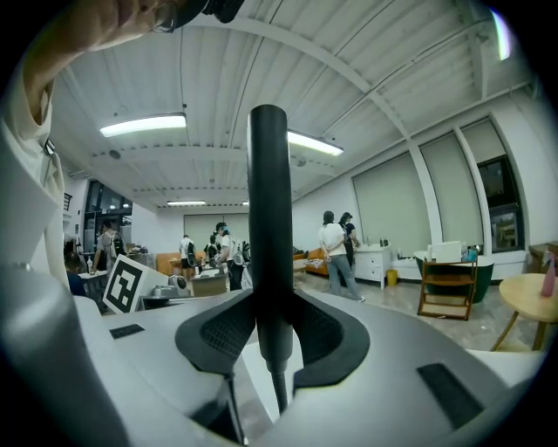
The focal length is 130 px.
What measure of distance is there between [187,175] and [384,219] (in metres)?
4.46

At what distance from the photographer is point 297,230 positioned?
509.2cm

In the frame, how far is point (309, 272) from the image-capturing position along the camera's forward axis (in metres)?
3.67

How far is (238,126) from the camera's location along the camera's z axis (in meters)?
1.60

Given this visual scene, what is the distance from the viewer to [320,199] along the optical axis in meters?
4.00

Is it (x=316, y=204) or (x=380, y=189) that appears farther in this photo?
(x=316, y=204)

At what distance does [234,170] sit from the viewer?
2780 mm

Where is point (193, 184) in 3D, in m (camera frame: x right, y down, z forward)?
(-2.229, -1.007, 3.024)

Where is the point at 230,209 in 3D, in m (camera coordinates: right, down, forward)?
(-1.993, -0.540, 5.197)

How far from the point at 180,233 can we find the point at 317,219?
500.2 cm

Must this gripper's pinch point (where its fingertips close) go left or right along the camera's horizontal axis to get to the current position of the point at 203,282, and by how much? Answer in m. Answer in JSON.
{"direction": "left", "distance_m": 0.963}

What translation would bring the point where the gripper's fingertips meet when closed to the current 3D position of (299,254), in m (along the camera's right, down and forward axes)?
(0.693, 1.010, 4.250)

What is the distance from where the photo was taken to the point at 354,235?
245.4 centimetres

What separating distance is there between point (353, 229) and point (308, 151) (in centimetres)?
180.0

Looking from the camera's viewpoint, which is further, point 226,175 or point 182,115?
point 226,175

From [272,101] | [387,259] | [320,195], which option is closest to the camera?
[272,101]

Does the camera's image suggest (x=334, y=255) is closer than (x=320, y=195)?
Yes

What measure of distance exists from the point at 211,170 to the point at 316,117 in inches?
90.65

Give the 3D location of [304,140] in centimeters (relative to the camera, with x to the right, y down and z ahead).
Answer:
(35.7, -116.2, 164.9)

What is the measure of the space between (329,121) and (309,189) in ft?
8.25

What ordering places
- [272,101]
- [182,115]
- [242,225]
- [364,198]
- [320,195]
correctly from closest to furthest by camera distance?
[182,115], [272,101], [364,198], [320,195], [242,225]

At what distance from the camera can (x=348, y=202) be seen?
3.15 metres

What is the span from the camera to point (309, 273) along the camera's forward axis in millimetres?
3574

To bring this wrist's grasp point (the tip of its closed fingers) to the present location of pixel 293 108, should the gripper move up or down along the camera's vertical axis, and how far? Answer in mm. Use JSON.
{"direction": "up", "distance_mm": 1564}

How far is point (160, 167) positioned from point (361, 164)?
4422 mm

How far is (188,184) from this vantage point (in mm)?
2964

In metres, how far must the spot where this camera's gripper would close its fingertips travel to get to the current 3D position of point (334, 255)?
2.03
